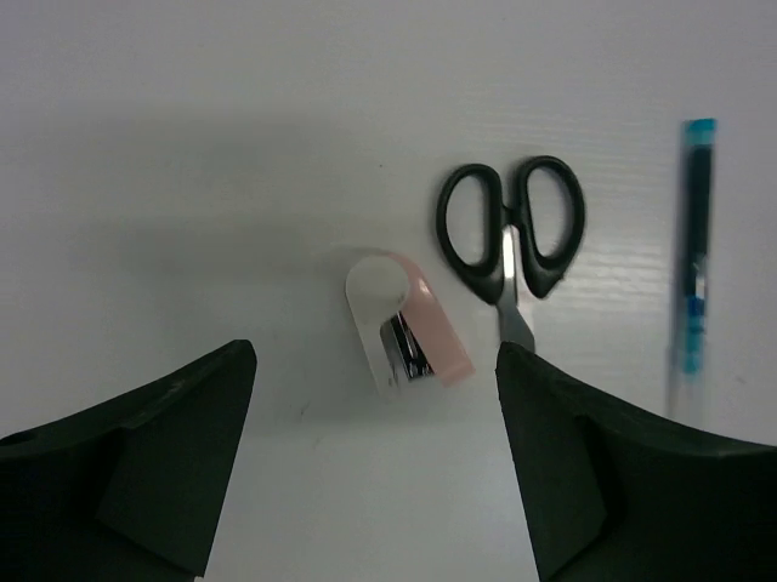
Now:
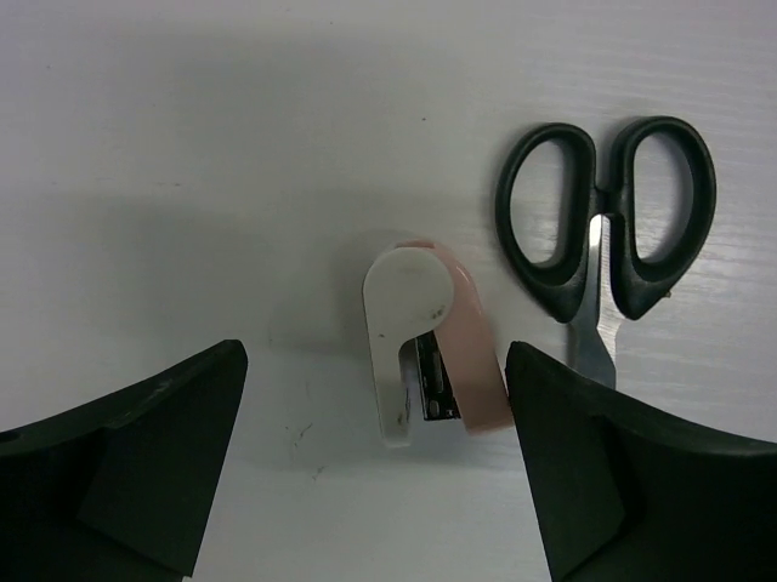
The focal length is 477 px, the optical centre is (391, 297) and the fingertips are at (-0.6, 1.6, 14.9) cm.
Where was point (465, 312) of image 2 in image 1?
[422, 298]
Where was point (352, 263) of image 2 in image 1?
[331, 269]
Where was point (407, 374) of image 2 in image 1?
[388, 347]
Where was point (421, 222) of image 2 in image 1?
[383, 239]
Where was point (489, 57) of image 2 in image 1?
[423, 123]
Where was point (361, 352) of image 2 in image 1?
[348, 334]
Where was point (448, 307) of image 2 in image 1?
[407, 294]
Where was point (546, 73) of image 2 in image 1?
[463, 131]
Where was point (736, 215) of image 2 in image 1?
[604, 220]
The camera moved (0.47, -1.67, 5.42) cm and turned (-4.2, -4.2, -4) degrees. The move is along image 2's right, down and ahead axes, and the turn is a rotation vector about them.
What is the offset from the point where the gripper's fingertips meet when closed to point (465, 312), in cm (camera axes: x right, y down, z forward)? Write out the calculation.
In image 1: (422, 298)
Lens distortion: small
Without the rotation = (422, 298) rotated by (4.2, 4.2, 4) degrees = (459, 266)
Parallax in y = 266 - 312 = -46 px
Pixels from centre = 266 - 297 = -31 px
Depth = (focal length * move down - pixels from centre * move ahead) / parallax = (477 * (-1.67) - (-31) * 5.42) / (-46) = (-796.59 - (-168.02)) / (-46) = -628.57 / (-46) = 13.7 cm
Right of the camera = (x - centre x) * depth / focal length = (465 - 391) * 13.7 / 477 = 2.1 cm
Down from the camera = (y - centre y) * depth / focal length = (312 - 297) * 13.7 / 477 = 0.4 cm
Offset = (right, down, depth) - fingertips = (2.1, 0.4, 13.7) - (-0.6, 1.6, 14.9) = (2.7, -1.2, -1.2) cm
Is that point where the fingertips would close? maybe
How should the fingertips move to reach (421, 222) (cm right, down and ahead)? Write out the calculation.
In image 1: (383, 239)
Lens distortion: small
Without the rotation = (383, 239) rotated by (4.2, 4.2, 4) degrees = (423, 204)
Parallax in y = 204 - 222 = -18 px
Pixels from centre = 204 - 297 = -93 px
Depth = (focal length * move down - pixels from centre * move ahead) / parallax = (477 * (-1.67) - (-93) * 5.42) / (-18) = (-796.59 - (-504.06)) / (-18) = -292.53 / (-18) = 16.3 cm
Right of the camera = (x - centre x) * depth / focal length = (421 - 391) * 16.3 / 477 = 1.0 cm
Down from the camera = (y - centre y) * depth / focal length = (222 - 297) * 16.3 / 477 = -2.6 cm
Offset = (right, down, depth) - fingertips = (1.0, -2.6, 16.3) - (-0.6, 1.6, 14.9) = (1.6, -4.2, 1.4) cm
Is that point where the fingertips would close? no
